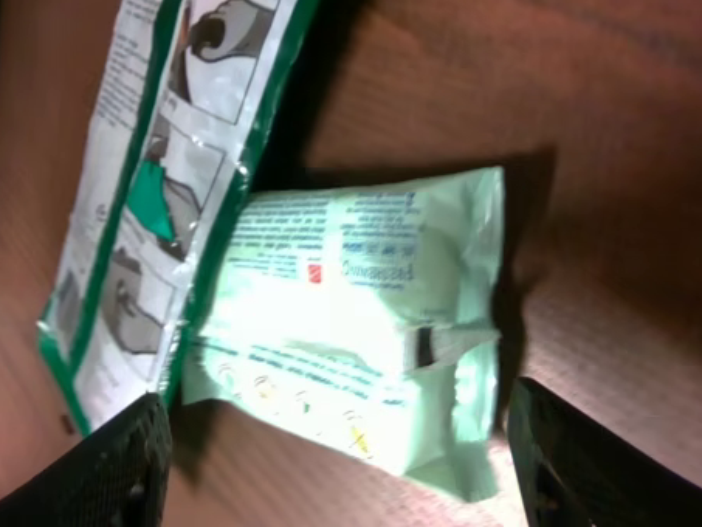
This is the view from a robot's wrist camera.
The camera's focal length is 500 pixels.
The axial distance from the jaws to the package at (346, 346) is 1.6 inches.
The side offset from the fingertips to the package at (346, 346) works out to 0.2 inches to the right.
